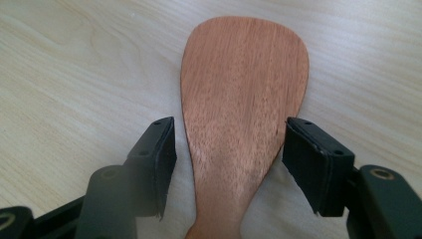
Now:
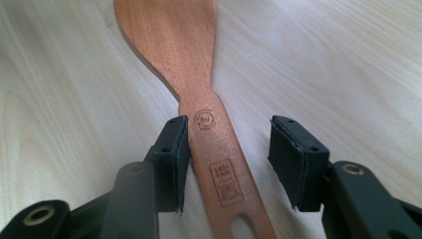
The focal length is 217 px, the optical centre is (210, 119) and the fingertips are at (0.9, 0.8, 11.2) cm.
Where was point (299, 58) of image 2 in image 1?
[107, 62]
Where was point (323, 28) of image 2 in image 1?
[131, 25]
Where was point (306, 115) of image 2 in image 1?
[115, 118]
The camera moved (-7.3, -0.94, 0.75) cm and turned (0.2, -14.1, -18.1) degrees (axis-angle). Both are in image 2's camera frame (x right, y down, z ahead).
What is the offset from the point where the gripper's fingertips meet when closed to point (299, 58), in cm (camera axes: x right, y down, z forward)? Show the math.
Same point in image 1: (107, 62)
Lens distortion: small
Corrected for the turn = (107, 62) rotated by (-0.2, 14.1, 18.1) degrees = (186, 48)
Disparity in x = 186 − 299 = -113 px
Pixels from centre = 186 − 210 = -24 px
Depth = (focal length × move right − pixels from centre × move ahead) / disparity = (217 × (-7.3) − (-24) × 0.75) / (-113) = (-1584.1 − (-18)) / (-113) = -1566.1 / (-113) = 13.9 cm
Right of the camera = (x − centre x) × depth / focal length = (299 − 210) × 13.9 / 217 = 5.7 cm
Down from the camera = (y − centre y) × depth / focal length = (58 − 119) × 13.9 / 217 = -3.9 cm
Offset = (right, down, depth) − fingertips = (5.7, -3.9, 13.9) − (0.9, 0.8, 11.2) = (4.8, -4.7, 2.7) cm
Is that point where the fingertips would close? no
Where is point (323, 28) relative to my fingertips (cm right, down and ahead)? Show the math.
Same point in image 1: (131, 25)
Lens distortion: small
Corrected for the turn = (131, 25) rotated by (-0.2, 14.1, 18.1) degrees = (218, 19)
Disparity in x = 218 − 323 = -105 px
Pixels from centre = 218 − 210 = 8 px
Depth = (focal length × move right − pixels from centre × move ahead) / disparity = (217 × (-7.3) − 8 × 0.75) / (-105) = (-1584.1 − 6) / (-105) = -1590.1 / (-105) = 15.1 cm
Right of the camera ≈ 8.0 cm
Down from the camera ≈ -6.4 cm
Offset = (right, down, depth) − fingertips = (8.0, -6.4, 15.1) − (0.9, 0.8, 11.2) = (7.1, -7.2, 3.9) cm
Is that point where the fingertips would close? no
